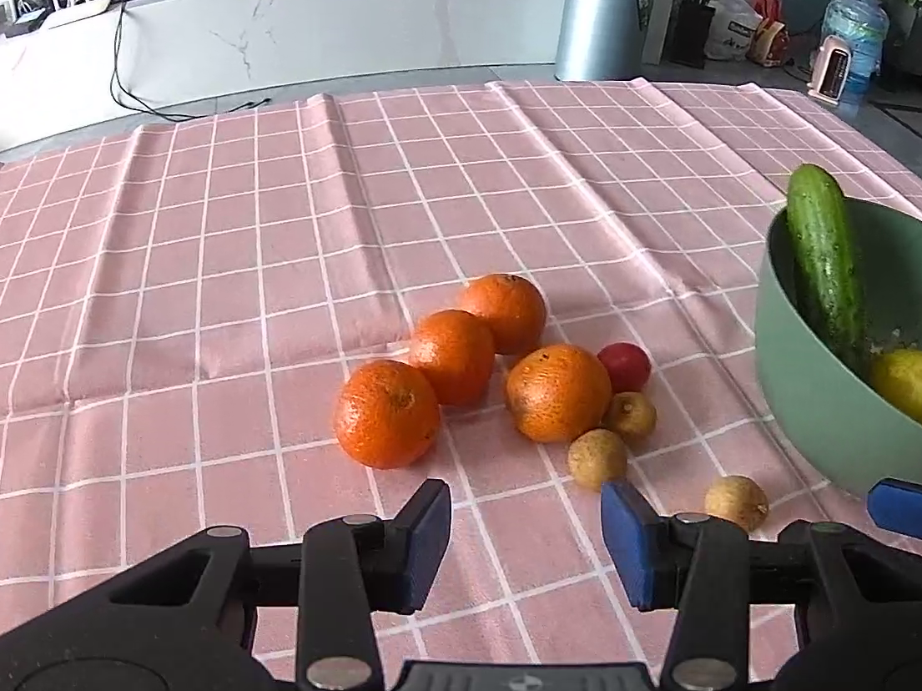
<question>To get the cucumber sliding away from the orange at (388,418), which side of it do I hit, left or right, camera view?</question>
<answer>left</answer>
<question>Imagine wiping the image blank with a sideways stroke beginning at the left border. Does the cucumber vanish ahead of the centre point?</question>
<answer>no</answer>
